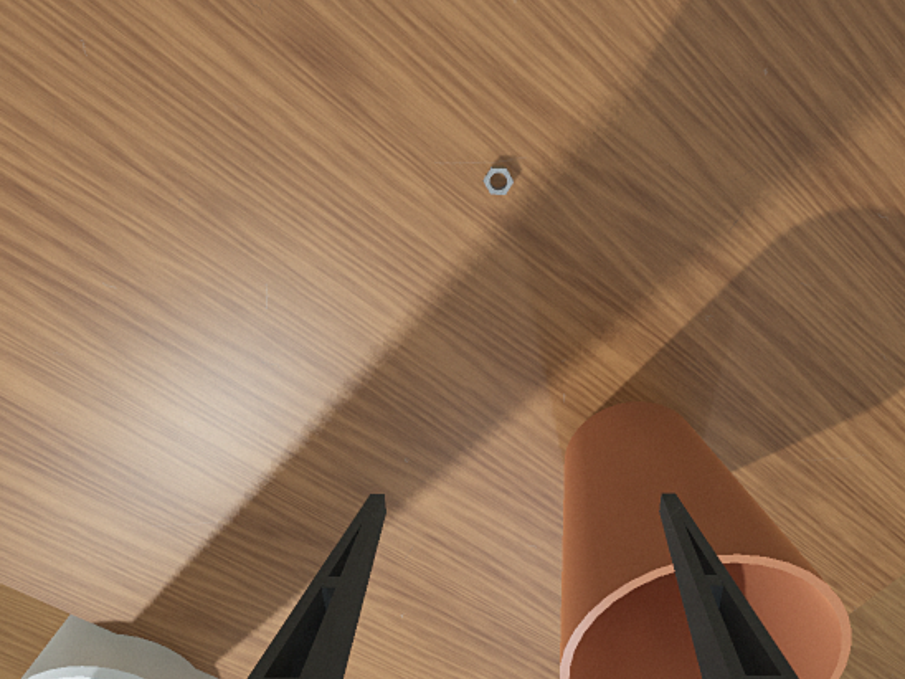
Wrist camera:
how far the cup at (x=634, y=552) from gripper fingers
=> About 5.8 centimeters
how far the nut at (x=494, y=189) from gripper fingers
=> About 12.0 centimeters
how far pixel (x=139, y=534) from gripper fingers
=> About 23.5 centimeters
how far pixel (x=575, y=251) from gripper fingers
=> About 11.9 centimeters
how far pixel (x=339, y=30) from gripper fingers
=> About 16.4 centimeters
